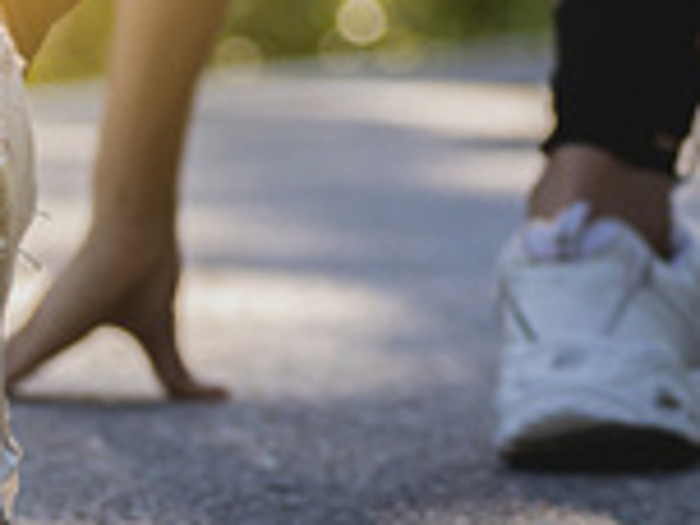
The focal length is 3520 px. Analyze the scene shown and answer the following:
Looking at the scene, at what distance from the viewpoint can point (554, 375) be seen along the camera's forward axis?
107 inches

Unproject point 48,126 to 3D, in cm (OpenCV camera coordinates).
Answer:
(-62, -28, 728)

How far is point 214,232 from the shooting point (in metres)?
5.04

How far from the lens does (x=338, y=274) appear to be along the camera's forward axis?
4471mm

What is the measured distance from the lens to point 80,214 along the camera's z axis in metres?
5.43

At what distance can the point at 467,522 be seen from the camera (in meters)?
2.51

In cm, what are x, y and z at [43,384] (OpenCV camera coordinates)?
(-29, 11, 334)

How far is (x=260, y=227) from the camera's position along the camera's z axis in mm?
5115

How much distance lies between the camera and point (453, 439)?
9.78 ft

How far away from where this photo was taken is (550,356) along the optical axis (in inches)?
107

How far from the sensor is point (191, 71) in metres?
3.06
